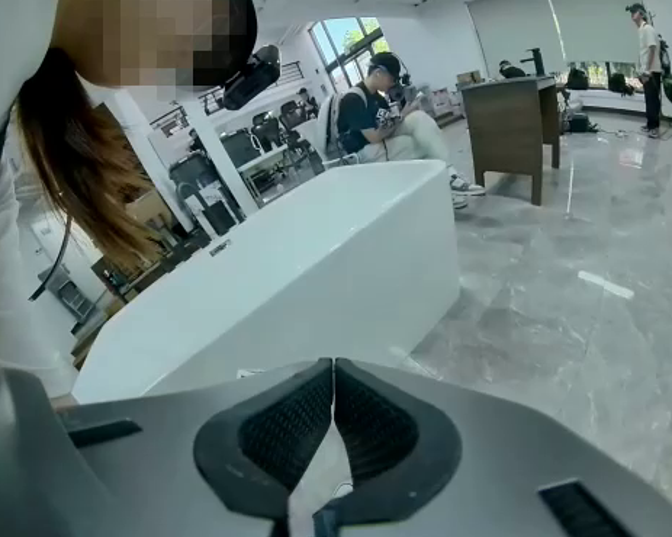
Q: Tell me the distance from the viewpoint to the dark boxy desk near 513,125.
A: 882 mm
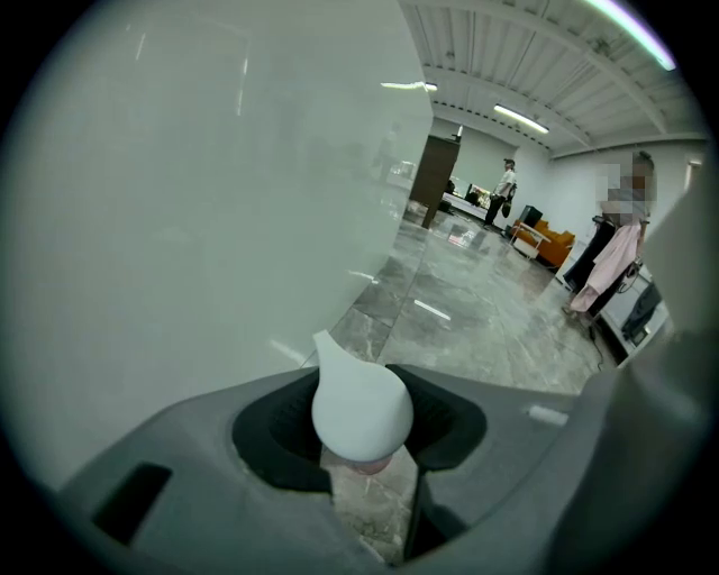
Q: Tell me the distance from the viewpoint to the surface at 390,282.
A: 613 mm
